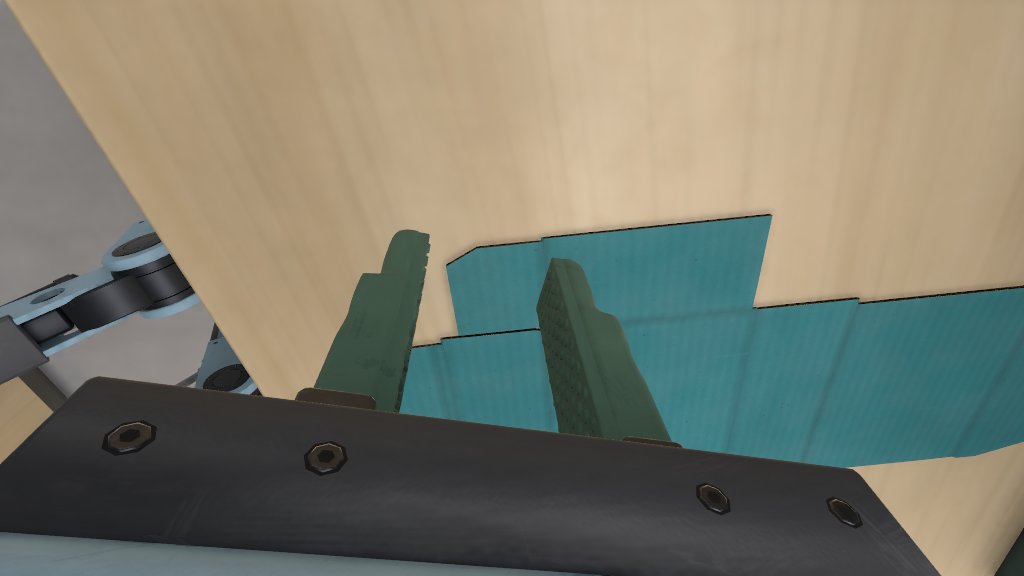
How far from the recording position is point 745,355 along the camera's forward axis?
0.34 m

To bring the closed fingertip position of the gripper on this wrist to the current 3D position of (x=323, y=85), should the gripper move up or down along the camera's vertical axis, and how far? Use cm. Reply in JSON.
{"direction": "up", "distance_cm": 9.5}

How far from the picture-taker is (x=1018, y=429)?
1.301 ft

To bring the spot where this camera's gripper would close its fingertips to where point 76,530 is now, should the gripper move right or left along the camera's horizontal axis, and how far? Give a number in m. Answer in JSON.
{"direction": "left", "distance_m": 0.032}

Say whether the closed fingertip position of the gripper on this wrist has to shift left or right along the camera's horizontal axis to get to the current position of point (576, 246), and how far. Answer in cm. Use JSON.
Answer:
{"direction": "right", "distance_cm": 4.7}

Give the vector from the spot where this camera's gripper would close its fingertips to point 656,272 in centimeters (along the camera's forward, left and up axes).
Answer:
(14.7, -9.9, 0.5)

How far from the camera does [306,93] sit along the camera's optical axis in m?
0.24

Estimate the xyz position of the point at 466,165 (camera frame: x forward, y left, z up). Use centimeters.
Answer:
(26.1, 2.5, 6.7)

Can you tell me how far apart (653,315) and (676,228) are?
2.48 inches

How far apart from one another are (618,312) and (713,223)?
8.0 centimetres

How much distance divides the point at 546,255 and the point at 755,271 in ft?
0.44

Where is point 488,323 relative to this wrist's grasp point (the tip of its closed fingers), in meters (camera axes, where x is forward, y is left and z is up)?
(0.161, 0.007, -0.028)

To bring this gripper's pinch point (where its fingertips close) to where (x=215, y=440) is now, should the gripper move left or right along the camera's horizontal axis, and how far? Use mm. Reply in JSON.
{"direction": "left", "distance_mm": 26}

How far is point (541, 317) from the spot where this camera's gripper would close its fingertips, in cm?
2.3

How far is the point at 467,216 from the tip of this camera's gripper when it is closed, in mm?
131

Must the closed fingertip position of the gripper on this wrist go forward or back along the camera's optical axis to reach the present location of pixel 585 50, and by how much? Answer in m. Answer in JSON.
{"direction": "forward", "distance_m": 0.082}

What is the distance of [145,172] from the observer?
25.4 centimetres

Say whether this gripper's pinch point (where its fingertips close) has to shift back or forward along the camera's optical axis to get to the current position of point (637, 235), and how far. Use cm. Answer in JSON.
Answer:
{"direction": "forward", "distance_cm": 13.3}

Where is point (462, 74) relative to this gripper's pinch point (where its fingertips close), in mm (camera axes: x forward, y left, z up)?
(85, 16, 101)

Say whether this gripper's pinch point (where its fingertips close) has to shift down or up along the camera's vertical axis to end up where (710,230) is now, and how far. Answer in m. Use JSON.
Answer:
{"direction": "up", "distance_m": 0.029}
